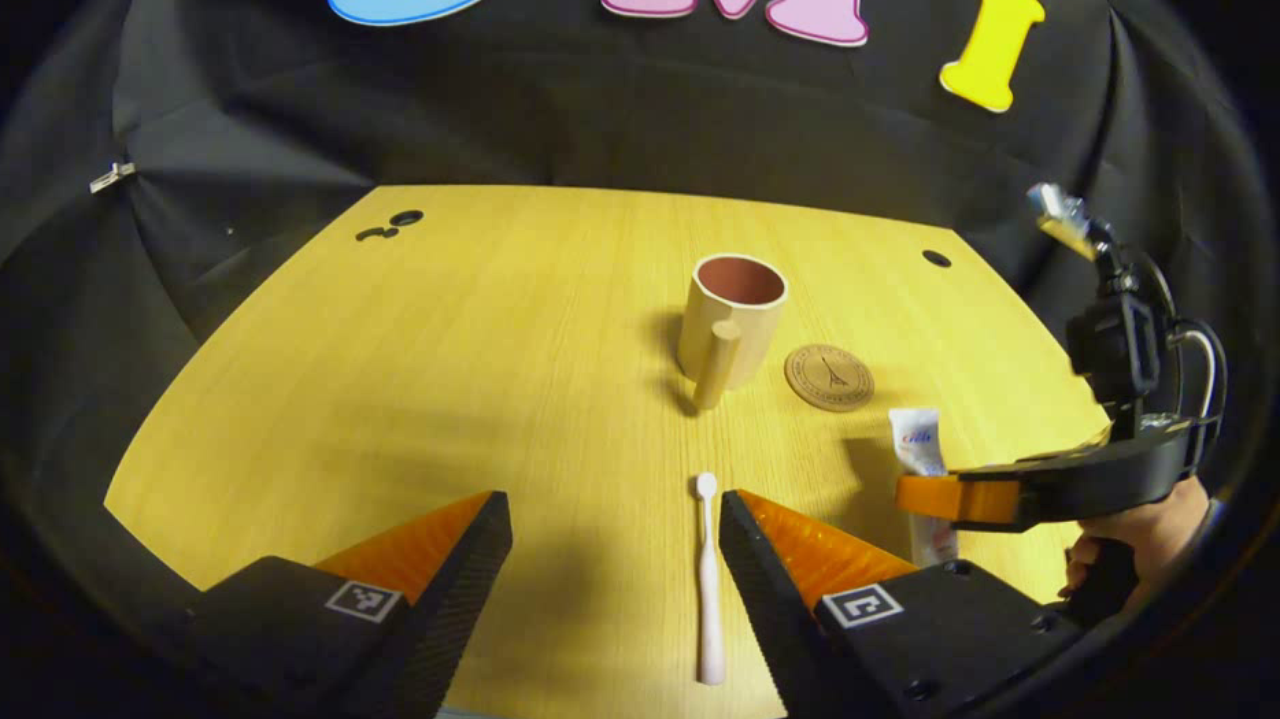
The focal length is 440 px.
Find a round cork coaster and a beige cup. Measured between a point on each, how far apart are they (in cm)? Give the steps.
Round cork coaster: pixel (827, 373), depth ~ 38.2 cm
Beige cup: pixel (736, 284), depth ~ 38.1 cm
Difference across the image ~ 13.2 cm
Depth difference = 38.2 - 38.1 = 0.1 cm
Straight-line distance = sqrt(difference across the image**2 + depth difference**2) = sqrt(13.2**2 + 0.1**2) = 13.2 cm
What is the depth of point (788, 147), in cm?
59.2
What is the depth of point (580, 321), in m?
0.438
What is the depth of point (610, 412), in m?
0.347
